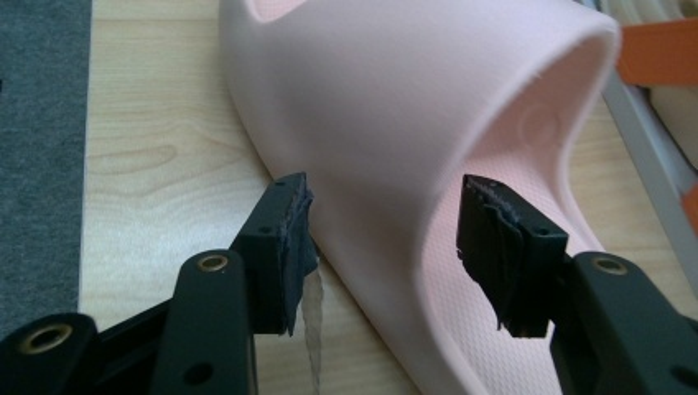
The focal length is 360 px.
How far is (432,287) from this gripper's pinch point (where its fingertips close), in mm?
43

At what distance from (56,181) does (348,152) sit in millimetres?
847

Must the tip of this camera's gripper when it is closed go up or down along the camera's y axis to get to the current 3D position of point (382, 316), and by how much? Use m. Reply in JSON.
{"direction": "down", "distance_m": 0.041}

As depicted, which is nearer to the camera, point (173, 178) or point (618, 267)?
point (618, 267)

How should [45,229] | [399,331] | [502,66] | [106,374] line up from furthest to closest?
[45,229], [399,331], [502,66], [106,374]

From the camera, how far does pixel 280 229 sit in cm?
7.5

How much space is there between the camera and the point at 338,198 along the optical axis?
103mm

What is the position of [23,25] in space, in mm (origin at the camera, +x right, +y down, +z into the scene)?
(-724, -384, 792)

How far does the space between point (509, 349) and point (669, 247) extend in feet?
0.42

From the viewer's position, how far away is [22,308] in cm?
63.5

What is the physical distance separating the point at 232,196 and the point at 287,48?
60 mm

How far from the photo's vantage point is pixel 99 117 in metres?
0.13

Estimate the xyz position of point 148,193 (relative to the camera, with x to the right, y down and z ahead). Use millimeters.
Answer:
(-73, -2, 129)

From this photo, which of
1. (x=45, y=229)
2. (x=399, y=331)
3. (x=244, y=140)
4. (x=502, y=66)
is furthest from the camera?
(x=45, y=229)

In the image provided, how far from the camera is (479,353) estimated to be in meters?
0.13

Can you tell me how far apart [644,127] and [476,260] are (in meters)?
0.17

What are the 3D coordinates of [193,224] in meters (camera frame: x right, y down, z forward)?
(-0.057, 0.010, 0.130)

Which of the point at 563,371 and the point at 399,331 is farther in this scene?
the point at 399,331

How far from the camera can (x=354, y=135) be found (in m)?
0.09

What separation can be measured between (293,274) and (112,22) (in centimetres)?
14.0

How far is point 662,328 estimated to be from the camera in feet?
0.18

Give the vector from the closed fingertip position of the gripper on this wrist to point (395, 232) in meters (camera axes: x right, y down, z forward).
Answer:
(0.002, 0.007, -0.017)

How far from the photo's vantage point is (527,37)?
0.09 metres

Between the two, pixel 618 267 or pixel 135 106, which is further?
pixel 135 106

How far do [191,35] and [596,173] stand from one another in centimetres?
21.4

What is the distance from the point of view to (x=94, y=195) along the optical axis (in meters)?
0.12

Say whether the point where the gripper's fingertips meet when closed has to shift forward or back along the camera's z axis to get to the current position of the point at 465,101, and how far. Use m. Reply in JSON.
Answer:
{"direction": "back", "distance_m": 0.024}
